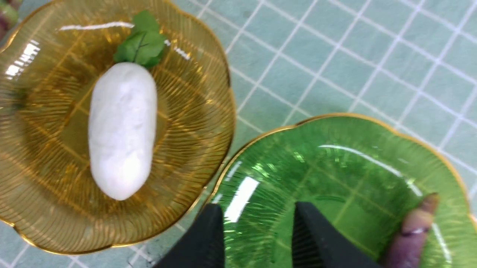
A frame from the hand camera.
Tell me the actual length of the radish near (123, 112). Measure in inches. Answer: 6.8 in, roughly.
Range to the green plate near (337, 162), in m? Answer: About 0.314 m.
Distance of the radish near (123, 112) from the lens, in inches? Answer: It's 11.3 in away.
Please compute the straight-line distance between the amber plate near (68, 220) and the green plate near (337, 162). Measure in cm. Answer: Close to 25.0 cm.
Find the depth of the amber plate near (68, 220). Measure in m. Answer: I'd estimate 0.307 m.
